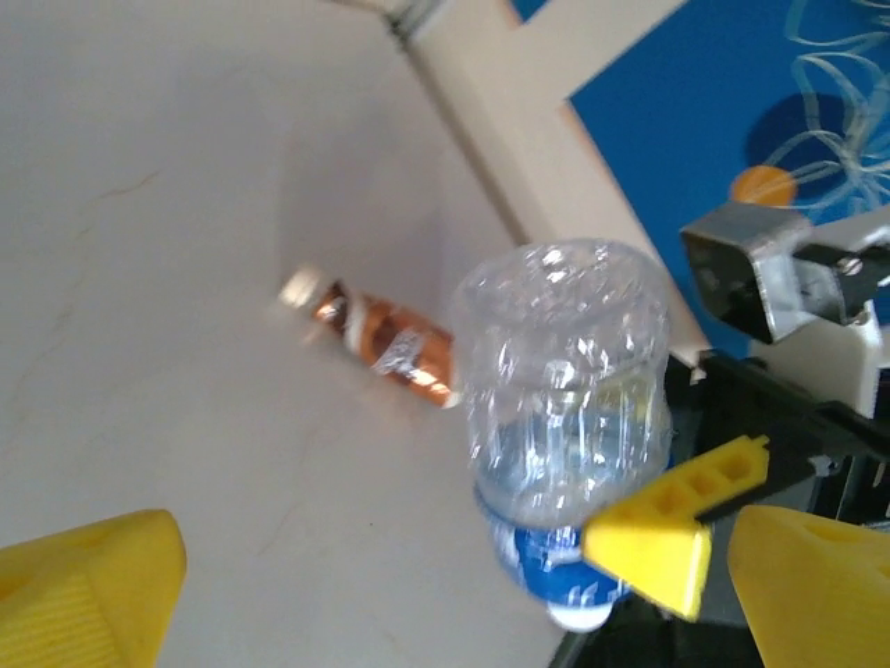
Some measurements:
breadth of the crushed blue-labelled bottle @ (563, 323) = 0.066 m
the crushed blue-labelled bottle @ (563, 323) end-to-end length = 0.135 m
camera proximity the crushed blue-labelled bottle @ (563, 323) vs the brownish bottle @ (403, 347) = The crushed blue-labelled bottle
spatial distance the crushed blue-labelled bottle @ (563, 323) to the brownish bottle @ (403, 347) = 0.271 m
